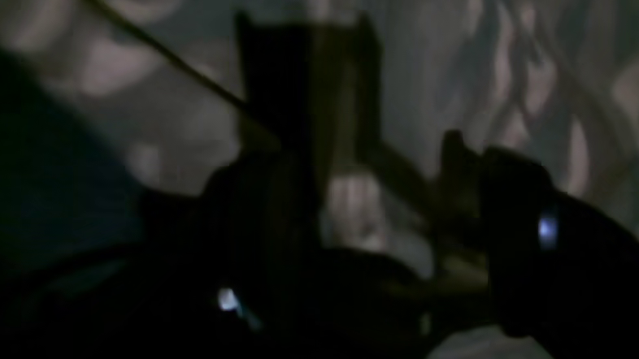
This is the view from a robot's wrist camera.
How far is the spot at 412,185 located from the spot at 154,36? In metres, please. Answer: About 0.08 metres apart.
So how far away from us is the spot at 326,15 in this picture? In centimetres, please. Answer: Around 12 centimetres.
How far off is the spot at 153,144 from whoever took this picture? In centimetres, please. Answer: The camera is 12 centimetres from the spot at 153,144.
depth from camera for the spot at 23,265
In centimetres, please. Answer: It's about 13 centimetres away.
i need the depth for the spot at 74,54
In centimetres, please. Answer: It's about 11 centimetres away.
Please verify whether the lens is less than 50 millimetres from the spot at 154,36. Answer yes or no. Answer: No.
